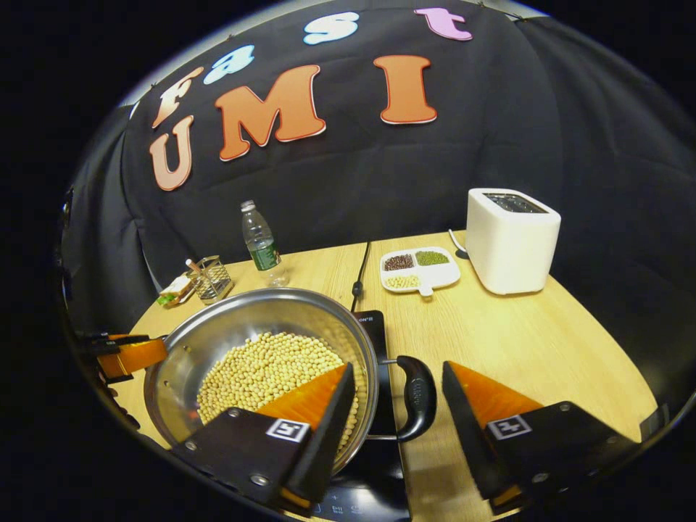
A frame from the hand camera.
### Where along the depth axis is point (386,112), counting from the camera?
Maybe 54.3 centimetres.

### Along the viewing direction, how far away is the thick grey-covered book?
I can't see the thick grey-covered book here.

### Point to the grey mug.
This photo doesn't show any grey mug.

### Is a white toaster in the frame? (Y/N)
Y

### Any induction cooktop in view? (Y/N)
Y

